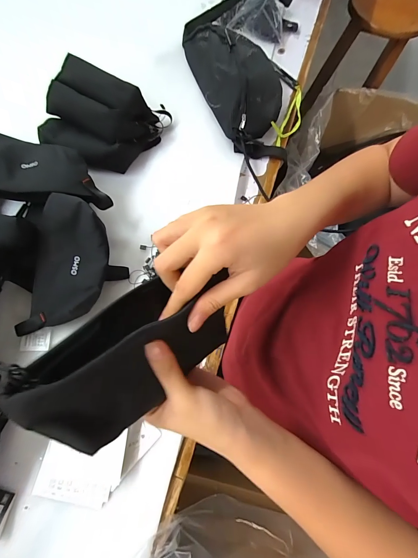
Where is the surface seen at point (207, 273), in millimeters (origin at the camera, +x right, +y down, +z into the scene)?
(-2, -5, 196)

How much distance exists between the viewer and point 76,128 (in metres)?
0.448

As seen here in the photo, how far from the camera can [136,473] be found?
353mm

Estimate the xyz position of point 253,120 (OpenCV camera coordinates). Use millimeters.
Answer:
(76, -284, 475)

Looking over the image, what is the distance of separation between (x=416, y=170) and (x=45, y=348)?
506mm

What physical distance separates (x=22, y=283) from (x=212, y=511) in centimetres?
42.2

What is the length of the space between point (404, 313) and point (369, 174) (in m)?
0.162

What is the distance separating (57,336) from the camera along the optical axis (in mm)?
391

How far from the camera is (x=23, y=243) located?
0.333 meters

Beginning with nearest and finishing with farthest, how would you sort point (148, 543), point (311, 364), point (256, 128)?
1. point (311, 364)
2. point (148, 543)
3. point (256, 128)

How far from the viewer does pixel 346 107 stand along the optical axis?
84.3 centimetres

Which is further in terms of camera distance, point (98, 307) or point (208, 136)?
point (208, 136)

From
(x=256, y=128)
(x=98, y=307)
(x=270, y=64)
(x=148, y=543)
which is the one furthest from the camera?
(x=270, y=64)

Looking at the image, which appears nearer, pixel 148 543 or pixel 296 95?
pixel 148 543

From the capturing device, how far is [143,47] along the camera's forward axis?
0.827 m

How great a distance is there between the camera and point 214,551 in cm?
32.6

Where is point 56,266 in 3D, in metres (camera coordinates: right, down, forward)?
(-0.221, -0.019, 0.369)

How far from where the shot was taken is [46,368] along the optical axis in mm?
160

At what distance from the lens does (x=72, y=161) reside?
1.259 feet

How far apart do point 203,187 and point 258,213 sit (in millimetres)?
307

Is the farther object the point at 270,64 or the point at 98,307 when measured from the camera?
the point at 270,64

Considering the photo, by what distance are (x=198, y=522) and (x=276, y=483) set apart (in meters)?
0.187

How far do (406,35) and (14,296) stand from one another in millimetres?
1358
